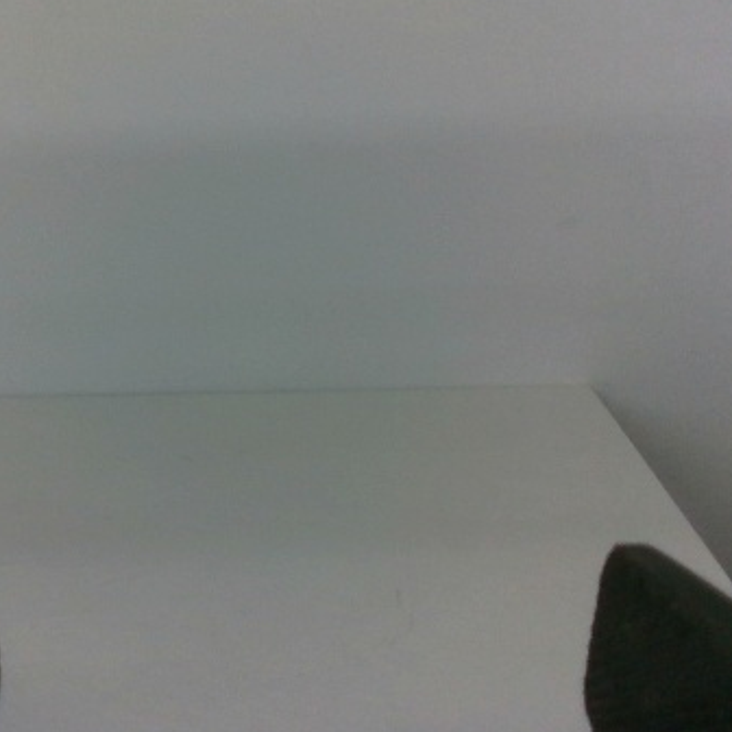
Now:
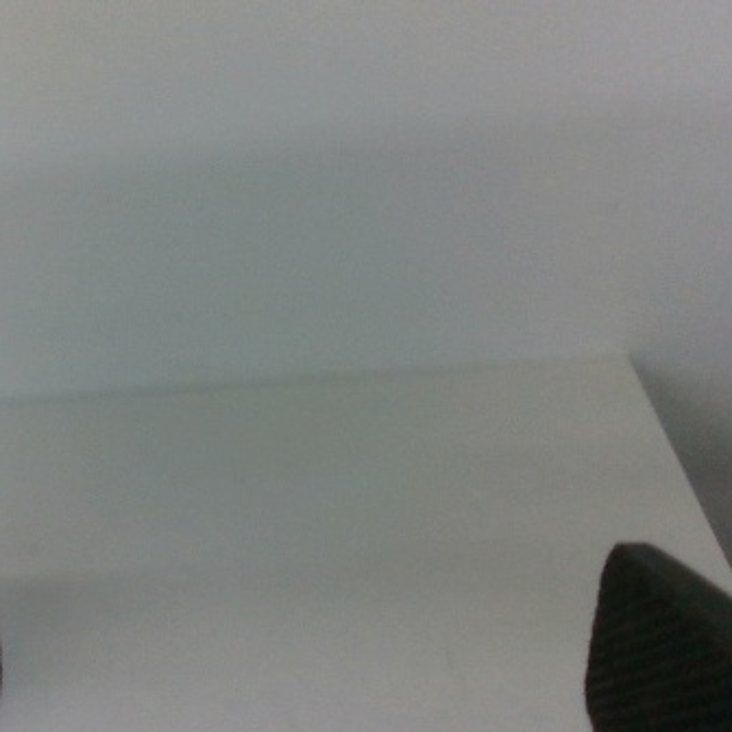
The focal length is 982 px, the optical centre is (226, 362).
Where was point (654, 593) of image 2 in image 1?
on the gripper
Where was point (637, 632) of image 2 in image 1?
on the gripper
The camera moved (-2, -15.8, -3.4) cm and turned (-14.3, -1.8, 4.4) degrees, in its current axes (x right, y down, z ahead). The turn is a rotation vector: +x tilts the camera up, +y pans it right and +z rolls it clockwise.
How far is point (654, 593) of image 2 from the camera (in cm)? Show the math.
Same point in image 1: it moves with the camera, so can't triangulate
Depth ≈ 10.3 cm
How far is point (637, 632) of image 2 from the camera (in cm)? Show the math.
Same point in image 1: it moves with the camera, so can't triangulate
Depth ≈ 10.6 cm
